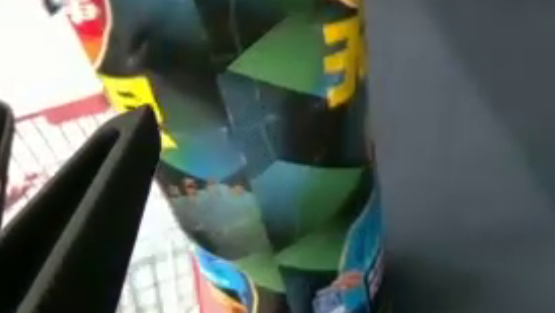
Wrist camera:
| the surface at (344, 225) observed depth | 8 in. |
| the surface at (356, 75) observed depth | 7 in. |
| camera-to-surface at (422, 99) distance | 14 in. |
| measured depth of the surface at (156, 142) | 5 in. |
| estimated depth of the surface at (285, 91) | 6 in. |
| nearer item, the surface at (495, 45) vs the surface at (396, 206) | The surface at (396, 206). |
